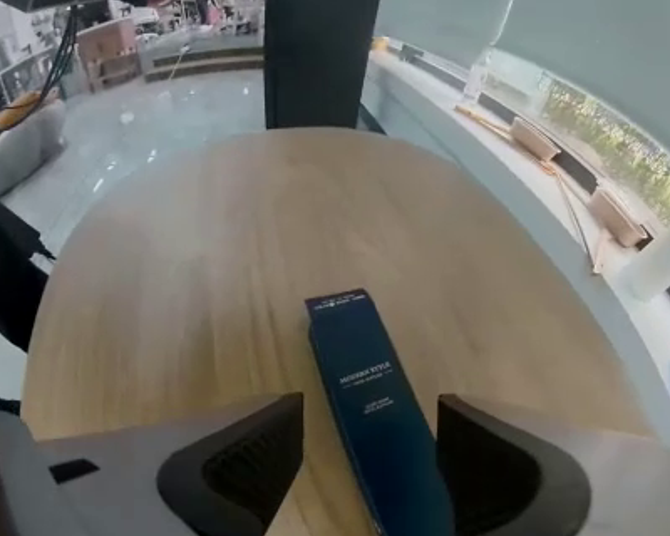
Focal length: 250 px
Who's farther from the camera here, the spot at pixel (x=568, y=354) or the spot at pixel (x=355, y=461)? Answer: the spot at pixel (x=568, y=354)
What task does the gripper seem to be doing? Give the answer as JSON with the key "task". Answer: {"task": "picking up or placing a dark blue box on the table"}
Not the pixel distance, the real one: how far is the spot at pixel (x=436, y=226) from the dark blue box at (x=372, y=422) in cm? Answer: 19.3 centimeters
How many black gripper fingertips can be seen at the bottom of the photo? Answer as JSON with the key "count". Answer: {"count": 2}
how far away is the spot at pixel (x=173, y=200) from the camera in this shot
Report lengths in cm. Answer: 23.9 centimeters
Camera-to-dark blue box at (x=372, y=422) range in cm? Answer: 11.4 centimeters
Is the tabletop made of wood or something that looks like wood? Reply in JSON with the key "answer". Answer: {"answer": "yes"}
